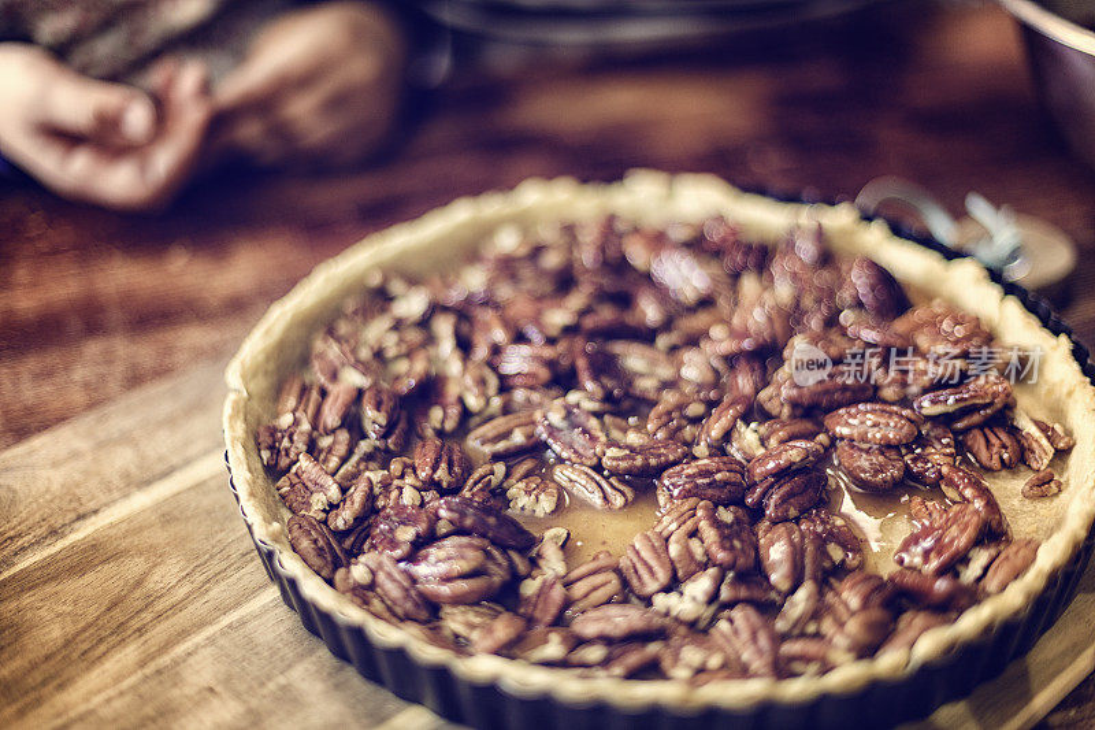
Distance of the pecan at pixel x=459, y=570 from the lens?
39.6 cm
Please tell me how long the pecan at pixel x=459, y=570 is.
3.1 cm
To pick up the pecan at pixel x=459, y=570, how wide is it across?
2.1 cm
